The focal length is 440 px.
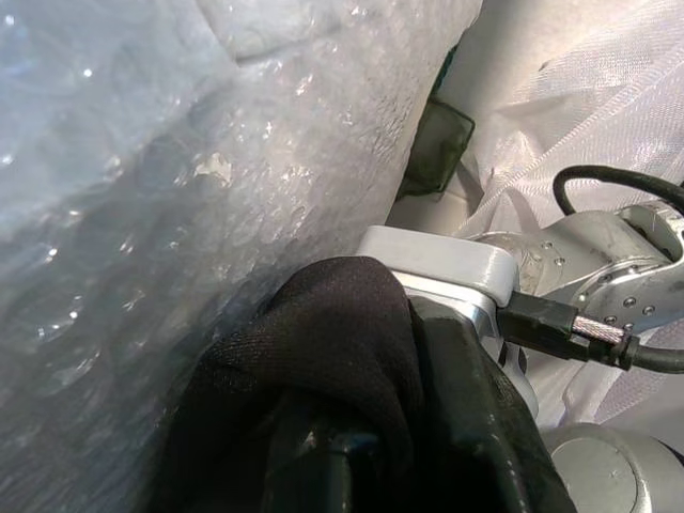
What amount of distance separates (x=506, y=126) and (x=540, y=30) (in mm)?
83

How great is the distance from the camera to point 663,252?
0.567 feet

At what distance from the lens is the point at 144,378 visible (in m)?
0.082

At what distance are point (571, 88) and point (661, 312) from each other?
0.235 m

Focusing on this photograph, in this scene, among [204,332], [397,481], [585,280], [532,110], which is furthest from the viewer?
[532,110]

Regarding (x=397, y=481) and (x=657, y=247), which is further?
(x=657, y=247)

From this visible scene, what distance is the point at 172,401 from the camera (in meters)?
0.090

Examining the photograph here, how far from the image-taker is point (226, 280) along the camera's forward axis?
0.286ft

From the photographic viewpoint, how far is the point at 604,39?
32.2cm

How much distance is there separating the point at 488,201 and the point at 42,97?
14.51 inches

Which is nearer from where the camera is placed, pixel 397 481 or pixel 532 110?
pixel 397 481

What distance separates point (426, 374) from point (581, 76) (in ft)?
1.164

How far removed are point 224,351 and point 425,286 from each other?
0.050m

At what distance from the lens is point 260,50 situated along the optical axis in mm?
74

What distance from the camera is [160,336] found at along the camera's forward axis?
0.263ft

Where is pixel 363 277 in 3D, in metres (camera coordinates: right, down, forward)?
(0.003, 0.004, 0.079)

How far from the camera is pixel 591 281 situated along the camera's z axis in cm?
17.5

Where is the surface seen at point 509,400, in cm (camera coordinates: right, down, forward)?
(2.5, 2.2, 6.5)

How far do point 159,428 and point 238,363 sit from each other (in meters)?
0.034

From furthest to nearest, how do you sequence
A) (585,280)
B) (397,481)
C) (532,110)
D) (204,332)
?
(532,110), (585,280), (204,332), (397,481)

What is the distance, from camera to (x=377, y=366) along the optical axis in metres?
0.063

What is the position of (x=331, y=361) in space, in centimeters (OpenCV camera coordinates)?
(-0.2, 1.5, 6.2)
